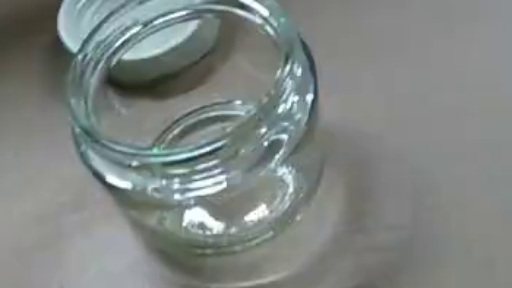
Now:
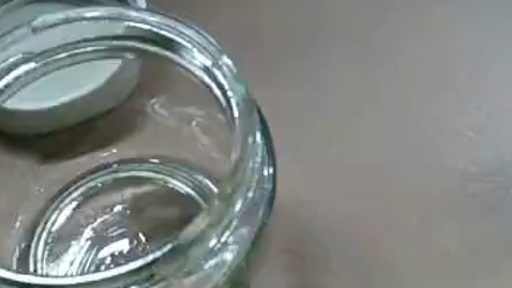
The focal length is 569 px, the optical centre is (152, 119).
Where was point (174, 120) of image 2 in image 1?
[247, 68]
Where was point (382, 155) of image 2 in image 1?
[426, 82]
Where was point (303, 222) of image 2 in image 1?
[358, 137]
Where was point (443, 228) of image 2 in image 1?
[477, 135]
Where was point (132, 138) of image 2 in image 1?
[218, 83]
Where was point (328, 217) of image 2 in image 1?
[378, 131]
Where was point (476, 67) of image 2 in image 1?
out of view
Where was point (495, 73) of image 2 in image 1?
out of view
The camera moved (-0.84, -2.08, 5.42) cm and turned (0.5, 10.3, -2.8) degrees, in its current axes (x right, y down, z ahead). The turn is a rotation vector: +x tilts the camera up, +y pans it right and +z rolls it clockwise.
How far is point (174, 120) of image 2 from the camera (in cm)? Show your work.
Same point in image 1: (247, 68)
Lens distortion: small
With the camera's turn undone = (247, 68) rotated by (-0.5, -10.3, 2.8) degrees = (146, 76)
Shift in y = 76 - 120 = -44 px
Pixels from centre = 76 - 119 = -43 px
Depth = (focal length * move down - pixels from centre * move ahead) / shift = (569 * (-2.08) - (-43) * 5.42) / (-44) = (-1183.52 - (-233.06)) / (-44) = -950.46 / (-44) = 21.6 cm
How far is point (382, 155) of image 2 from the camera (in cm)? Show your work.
Same point in image 1: (426, 82)
Lens distortion: small
With the camera's turn undone = (426, 82) rotated by (-0.5, -10.3, 2.8) degrees = (310, 99)
Shift in x = 310 - 382 = -72 px
Pixels from centre = 310 - 152 = 158 px
Depth = (focal length * move right - pixels from centre * move ahead) / shift = (569 * (-0.84) - 158 * 5.42) / (-72) = (-477.96 - 856.36) / (-72) = -1334.32 / (-72) = 18.5 cm
